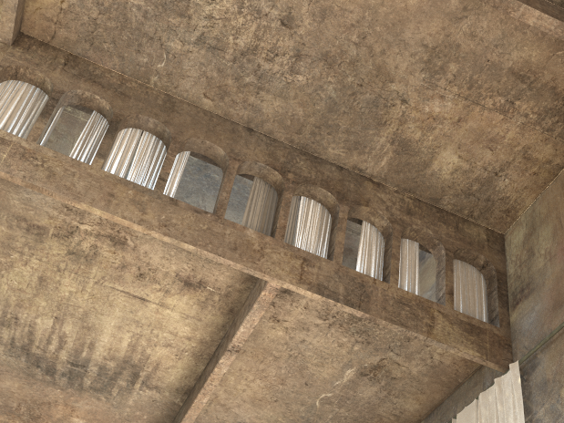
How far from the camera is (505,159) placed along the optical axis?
12161 millimetres

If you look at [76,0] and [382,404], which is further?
[382,404]

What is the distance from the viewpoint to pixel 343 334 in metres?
11.8

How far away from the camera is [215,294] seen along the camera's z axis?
11.6 metres

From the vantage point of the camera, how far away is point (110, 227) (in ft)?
36.1

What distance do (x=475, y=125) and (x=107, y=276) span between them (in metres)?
5.73

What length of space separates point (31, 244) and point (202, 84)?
11.2ft

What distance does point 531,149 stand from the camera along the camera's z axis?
39.4 ft

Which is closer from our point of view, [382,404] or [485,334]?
[485,334]

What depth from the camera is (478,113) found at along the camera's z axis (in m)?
11.7

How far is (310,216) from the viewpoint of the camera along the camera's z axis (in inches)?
474

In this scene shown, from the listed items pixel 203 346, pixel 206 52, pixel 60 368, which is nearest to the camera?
pixel 206 52

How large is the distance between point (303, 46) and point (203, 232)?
9.74ft

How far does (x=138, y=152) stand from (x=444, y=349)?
200 inches

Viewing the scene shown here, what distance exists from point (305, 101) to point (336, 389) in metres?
4.53

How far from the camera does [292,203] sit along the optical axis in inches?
476

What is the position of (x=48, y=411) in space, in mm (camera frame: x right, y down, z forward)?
(-4345, 3700, 14361)

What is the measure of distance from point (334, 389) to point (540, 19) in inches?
241

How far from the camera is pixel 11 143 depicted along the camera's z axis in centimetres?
1019

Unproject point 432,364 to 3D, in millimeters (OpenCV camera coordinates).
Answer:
(2263, 2294, 12021)

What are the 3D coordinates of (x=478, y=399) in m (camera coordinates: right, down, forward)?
(2.77, 2.65, 11.22)

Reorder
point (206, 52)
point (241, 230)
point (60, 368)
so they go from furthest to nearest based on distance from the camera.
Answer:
point (60, 368) → point (206, 52) → point (241, 230)

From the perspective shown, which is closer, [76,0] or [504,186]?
[76,0]
